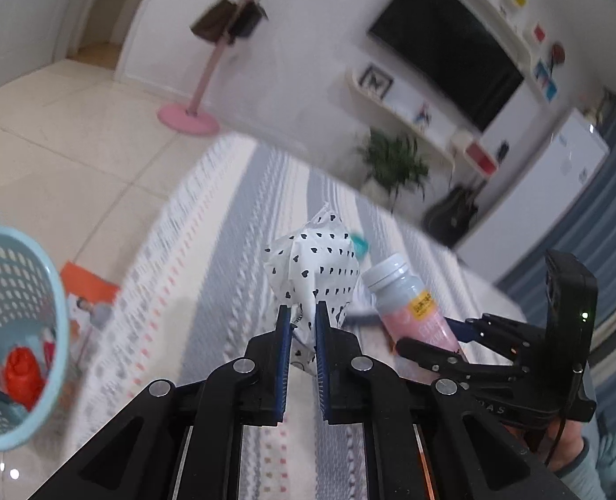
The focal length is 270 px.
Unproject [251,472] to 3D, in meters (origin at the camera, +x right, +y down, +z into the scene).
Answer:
(-0.041, 0.165, 0.148)

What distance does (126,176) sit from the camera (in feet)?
2.57

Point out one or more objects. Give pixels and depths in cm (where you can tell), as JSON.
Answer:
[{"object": "blue basket", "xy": [60, 301]}, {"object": "heart-print wrapper", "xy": [317, 266], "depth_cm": 13.5}]

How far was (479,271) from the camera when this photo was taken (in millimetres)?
1899

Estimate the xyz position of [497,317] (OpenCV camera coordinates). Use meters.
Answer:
(0.185, 0.066, 0.214)

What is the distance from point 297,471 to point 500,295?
3.272 feet

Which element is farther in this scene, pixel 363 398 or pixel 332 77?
pixel 332 77

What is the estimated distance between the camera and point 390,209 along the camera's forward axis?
188.1 centimetres

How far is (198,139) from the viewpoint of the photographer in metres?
1.21

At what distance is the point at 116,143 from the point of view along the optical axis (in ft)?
2.81

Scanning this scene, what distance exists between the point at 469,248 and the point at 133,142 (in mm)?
2313

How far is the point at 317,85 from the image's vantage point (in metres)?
1.39

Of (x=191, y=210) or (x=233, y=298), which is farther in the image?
(x=191, y=210)

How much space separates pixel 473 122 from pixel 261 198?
178.4cm

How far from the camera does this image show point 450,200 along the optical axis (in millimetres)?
1878

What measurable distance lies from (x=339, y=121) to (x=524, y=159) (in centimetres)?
164.2

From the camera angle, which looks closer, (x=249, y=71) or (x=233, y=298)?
(x=233, y=298)

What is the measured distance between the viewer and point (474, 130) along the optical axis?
1562 mm
